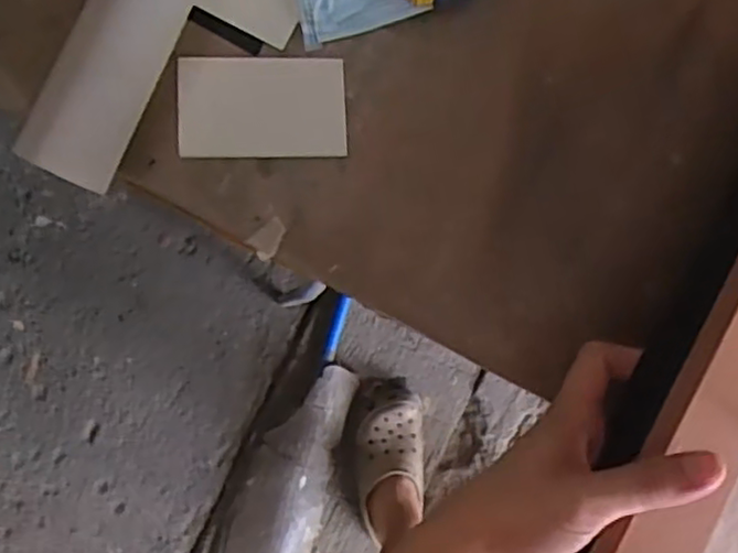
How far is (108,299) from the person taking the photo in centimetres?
114.8

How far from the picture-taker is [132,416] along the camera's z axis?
1.143 meters

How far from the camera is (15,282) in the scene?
1120 millimetres

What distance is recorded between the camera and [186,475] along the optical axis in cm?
114.9

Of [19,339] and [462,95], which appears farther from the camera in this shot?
[19,339]

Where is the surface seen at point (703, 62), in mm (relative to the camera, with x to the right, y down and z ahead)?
(191, -123, 421)

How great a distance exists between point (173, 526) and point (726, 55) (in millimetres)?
1021

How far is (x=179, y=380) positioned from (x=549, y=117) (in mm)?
874

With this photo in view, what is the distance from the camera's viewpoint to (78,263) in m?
1.140

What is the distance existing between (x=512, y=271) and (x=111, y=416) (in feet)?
2.905

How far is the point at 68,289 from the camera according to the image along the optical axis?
113.6 cm

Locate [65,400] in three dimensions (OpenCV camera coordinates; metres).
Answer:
(-0.464, 0.190, 1.128)

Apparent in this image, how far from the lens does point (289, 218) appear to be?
406 millimetres

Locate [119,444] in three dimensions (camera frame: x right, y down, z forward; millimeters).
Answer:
(-383, 259, 1133)

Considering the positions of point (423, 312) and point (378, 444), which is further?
point (378, 444)

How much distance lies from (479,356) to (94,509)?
0.903m

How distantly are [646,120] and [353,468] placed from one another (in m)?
0.847

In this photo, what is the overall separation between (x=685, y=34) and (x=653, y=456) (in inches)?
9.67

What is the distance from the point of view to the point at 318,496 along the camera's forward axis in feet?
3.779

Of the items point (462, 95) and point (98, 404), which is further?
point (98, 404)

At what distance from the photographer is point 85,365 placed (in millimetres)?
1140
